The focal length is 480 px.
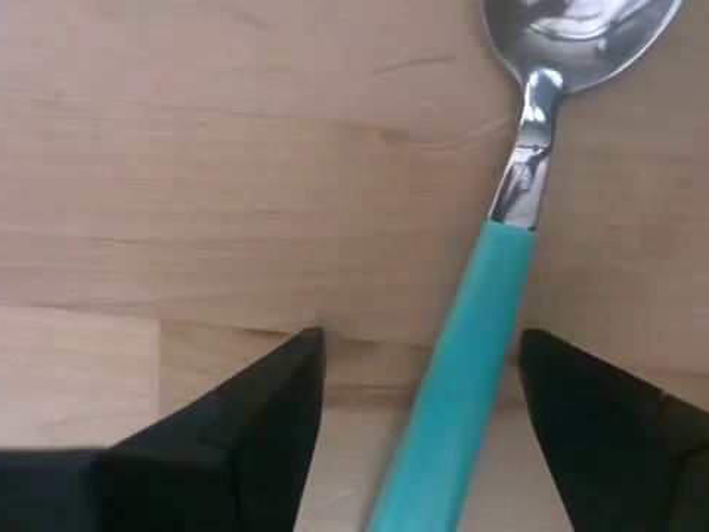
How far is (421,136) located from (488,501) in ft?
0.281

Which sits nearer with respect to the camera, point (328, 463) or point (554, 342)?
point (554, 342)

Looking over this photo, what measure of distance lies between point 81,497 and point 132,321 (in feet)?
0.273

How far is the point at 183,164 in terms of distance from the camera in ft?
0.333

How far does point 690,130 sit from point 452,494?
0.086 metres

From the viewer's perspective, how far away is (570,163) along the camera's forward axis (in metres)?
0.092

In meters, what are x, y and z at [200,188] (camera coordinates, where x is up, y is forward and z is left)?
(0.016, 0.102, 0.032)

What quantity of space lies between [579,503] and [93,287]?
0.108 metres

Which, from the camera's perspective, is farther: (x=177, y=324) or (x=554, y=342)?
(x=177, y=324)

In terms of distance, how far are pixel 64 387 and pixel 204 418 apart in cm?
7.5

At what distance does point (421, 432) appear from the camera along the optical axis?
0.096m

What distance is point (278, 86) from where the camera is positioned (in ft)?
0.313

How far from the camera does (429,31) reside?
0.090m

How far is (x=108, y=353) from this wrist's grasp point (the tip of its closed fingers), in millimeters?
75

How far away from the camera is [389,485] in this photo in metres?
0.101

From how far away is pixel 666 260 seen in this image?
0.094 meters

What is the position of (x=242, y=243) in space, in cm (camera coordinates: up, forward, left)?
(0.5, 10.4, 2.4)

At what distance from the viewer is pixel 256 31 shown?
0.094 m

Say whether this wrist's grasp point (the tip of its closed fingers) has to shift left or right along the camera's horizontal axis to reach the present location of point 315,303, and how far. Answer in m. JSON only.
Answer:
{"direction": "left", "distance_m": 0.026}

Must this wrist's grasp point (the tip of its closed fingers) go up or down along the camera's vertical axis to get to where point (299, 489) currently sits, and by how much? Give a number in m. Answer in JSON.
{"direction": "down", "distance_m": 0.020}

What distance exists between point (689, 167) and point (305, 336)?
83mm

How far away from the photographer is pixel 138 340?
112mm

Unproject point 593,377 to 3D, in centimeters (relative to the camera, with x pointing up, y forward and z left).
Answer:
(-1.8, 7.4, -3.9)

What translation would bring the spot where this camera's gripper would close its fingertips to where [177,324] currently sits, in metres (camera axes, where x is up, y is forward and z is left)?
(0.005, 0.002, 0.057)

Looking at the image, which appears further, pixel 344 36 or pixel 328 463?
pixel 328 463
